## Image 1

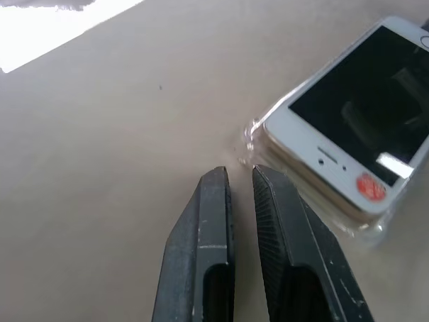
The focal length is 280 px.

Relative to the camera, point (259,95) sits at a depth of 13.0 centimetres.
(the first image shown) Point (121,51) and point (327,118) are 10.0 centimetres apart.
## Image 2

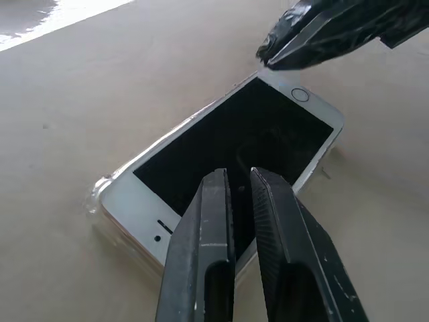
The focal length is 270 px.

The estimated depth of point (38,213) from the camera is 9.2 centimetres.
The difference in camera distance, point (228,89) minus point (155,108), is 2.3 centimetres.
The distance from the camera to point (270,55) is 13.8 centimetres.
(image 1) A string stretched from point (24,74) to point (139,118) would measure 5.2 centimetres.
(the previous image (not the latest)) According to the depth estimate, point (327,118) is 11.9 centimetres from the camera.
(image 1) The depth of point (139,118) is 11.2 centimetres.
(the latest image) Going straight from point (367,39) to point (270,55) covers 4.5 centimetres.
